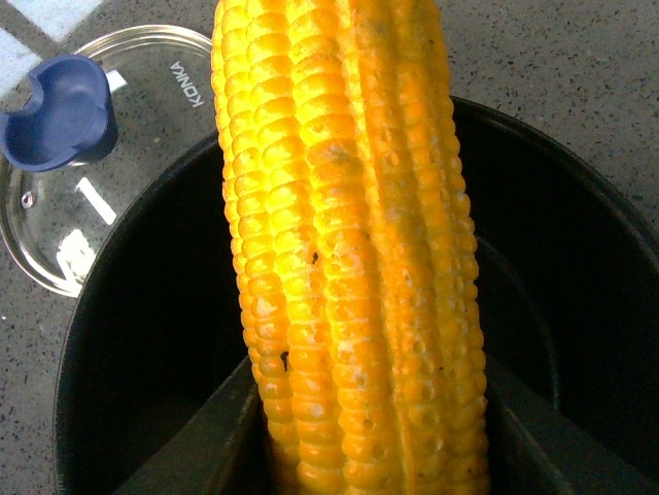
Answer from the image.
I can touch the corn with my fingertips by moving 0.2 inches to the left, 1.5 inches up and 0.7 inches back.
